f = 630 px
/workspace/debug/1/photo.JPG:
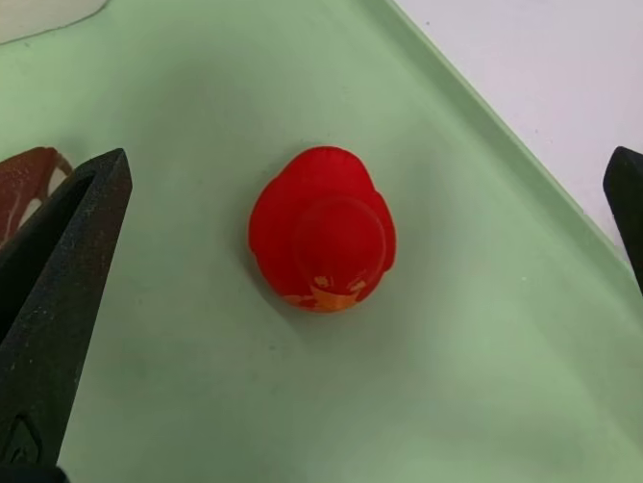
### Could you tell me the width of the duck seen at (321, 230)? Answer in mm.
44 millimeters.

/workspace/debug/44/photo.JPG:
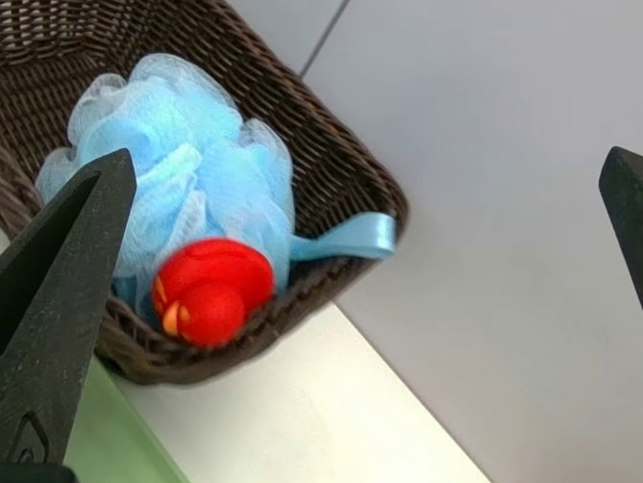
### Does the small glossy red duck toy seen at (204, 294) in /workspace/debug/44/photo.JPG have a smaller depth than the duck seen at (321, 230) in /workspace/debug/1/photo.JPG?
No.

